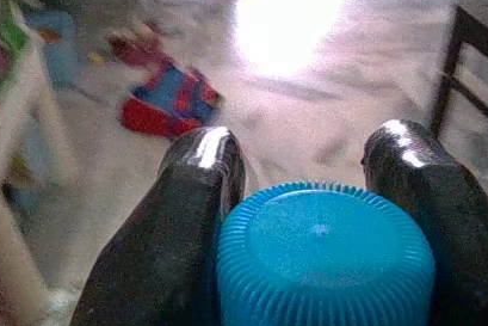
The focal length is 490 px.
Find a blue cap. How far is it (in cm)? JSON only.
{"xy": [322, 283], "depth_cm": 5.9}
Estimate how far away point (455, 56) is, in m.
1.160
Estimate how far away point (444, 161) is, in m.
0.077
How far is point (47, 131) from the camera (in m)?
1.084
